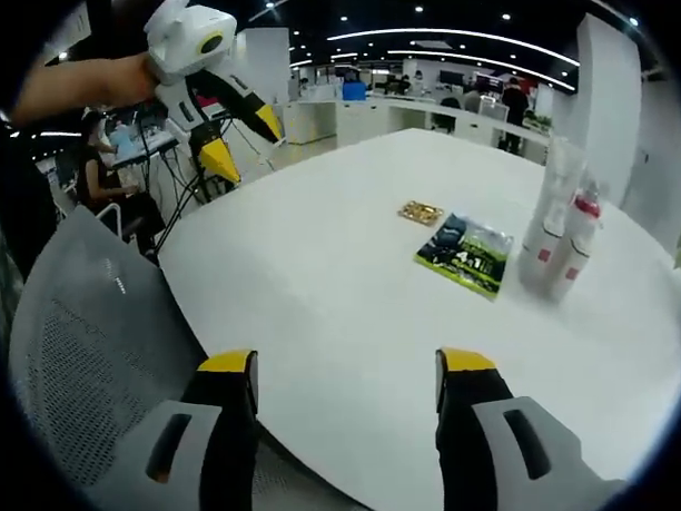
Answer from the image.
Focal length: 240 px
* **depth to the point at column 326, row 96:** 2.93 m.
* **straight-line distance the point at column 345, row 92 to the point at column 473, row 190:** 2.88 m.
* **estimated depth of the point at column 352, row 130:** 2.68 m.
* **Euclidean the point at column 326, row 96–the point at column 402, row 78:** 2.89 m.
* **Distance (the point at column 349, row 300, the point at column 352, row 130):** 2.93 m.
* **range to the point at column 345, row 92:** 2.53 m.
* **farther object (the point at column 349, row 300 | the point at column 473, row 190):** The point at column 473, row 190.
